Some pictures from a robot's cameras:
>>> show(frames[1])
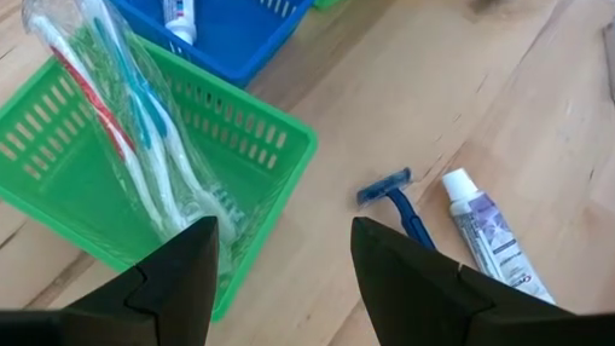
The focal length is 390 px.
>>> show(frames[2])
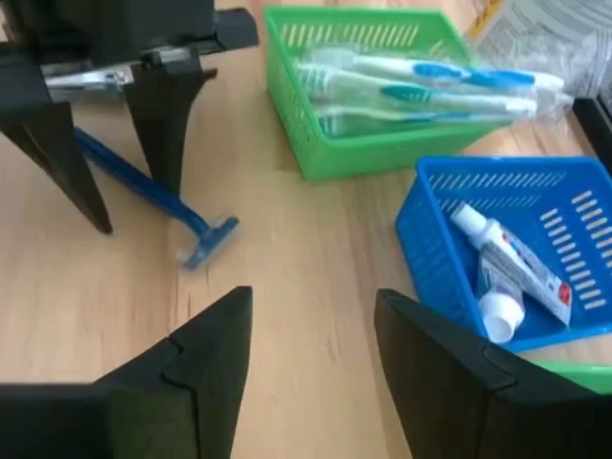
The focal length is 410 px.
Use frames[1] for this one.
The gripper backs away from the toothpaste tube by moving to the left.
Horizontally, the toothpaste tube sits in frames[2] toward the right.
